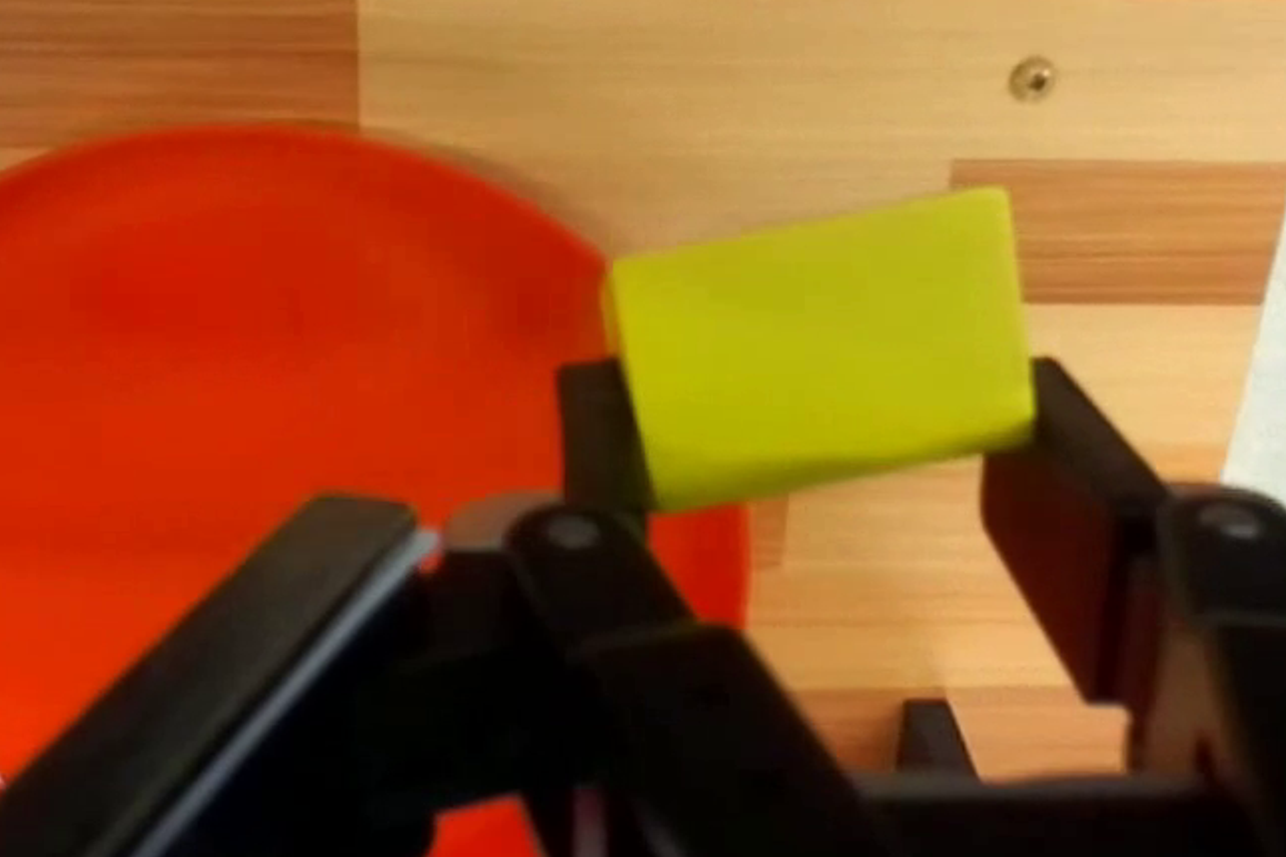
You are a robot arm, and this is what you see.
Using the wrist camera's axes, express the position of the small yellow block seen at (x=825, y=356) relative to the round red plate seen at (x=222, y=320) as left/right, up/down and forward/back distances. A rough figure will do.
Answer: right: 3 inches / down: 0 inches / back: 4 inches
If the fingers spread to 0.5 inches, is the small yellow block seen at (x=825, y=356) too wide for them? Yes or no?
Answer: yes
